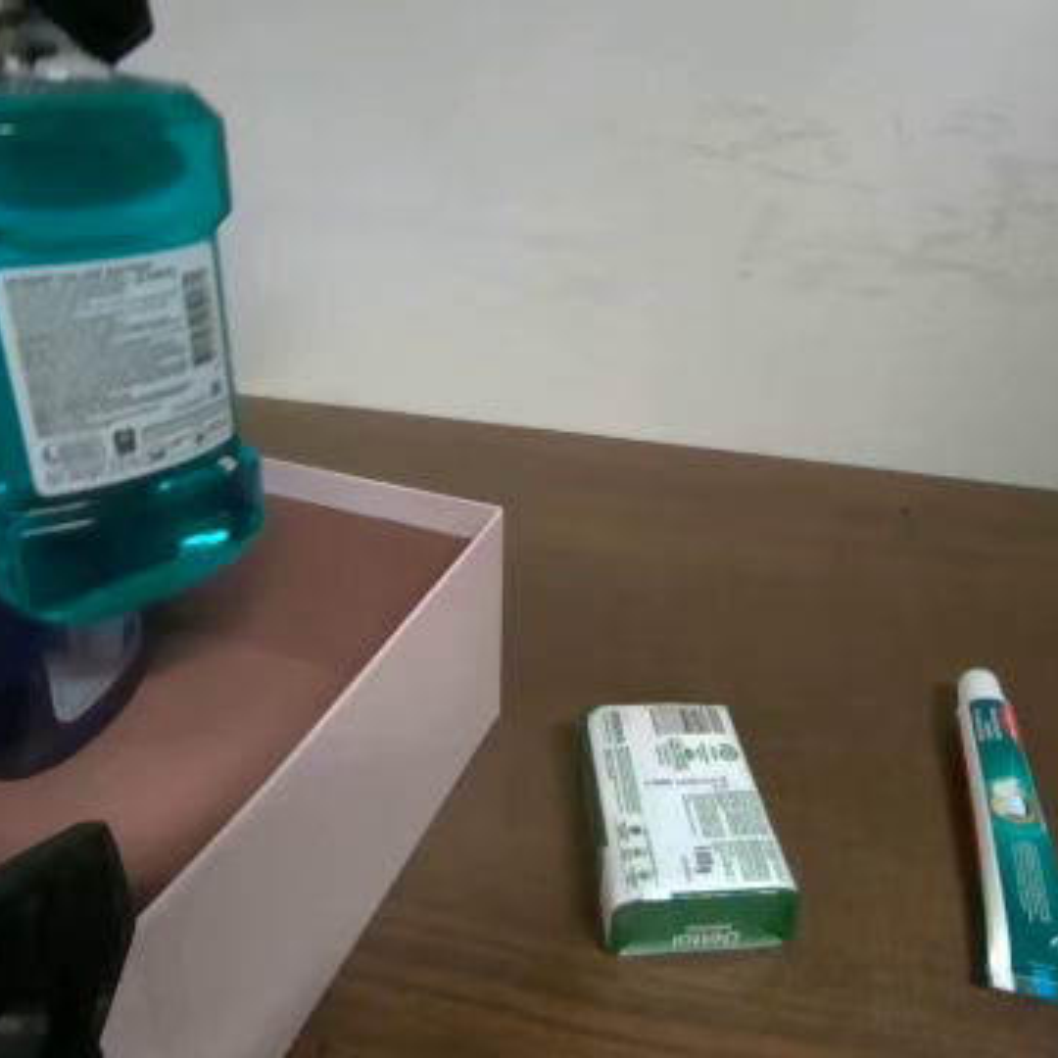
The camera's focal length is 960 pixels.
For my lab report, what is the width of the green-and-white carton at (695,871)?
5.3 centimetres
